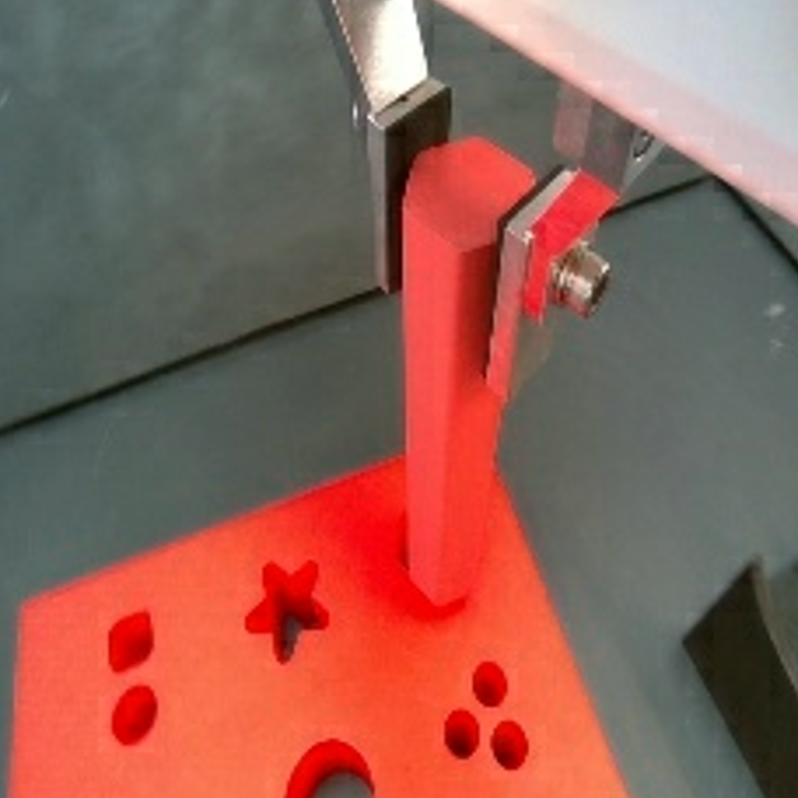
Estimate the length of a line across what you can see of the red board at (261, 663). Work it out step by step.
Actual size ≈ 24.2 cm
Edge pixels: (19, 663), (572, 663)
Size in the image = 572 - 19 = 553 px
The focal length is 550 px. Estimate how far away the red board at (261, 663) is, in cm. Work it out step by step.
Depth = focal length * actual size / size in the image = 550 * 24.2 / 553 = 24.1 cm
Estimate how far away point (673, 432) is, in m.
0.36
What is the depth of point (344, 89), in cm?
38.0
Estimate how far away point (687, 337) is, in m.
0.40
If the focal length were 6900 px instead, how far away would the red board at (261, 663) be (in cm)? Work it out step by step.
Depth = focal length * actual size / size in the image = 6900 * 24.2 / 553 = 302.0 cm
